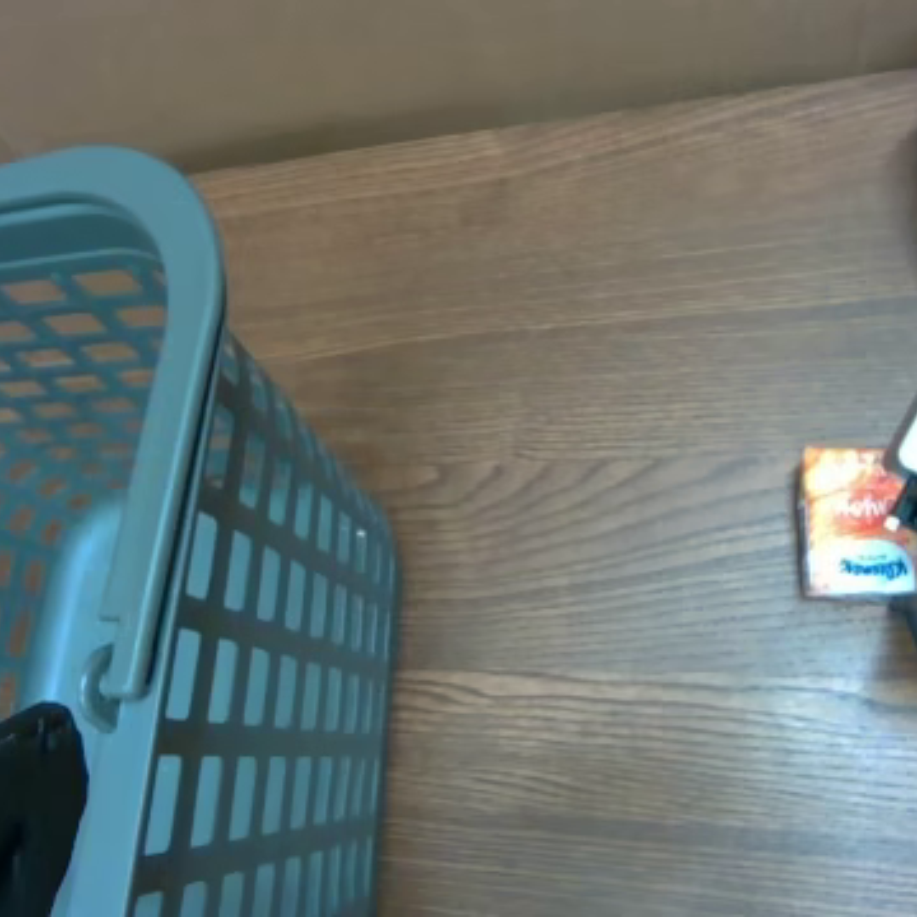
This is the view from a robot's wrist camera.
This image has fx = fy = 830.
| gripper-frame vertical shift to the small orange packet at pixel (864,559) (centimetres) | down: 14.6 |
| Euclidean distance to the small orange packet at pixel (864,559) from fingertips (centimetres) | 35.2 |
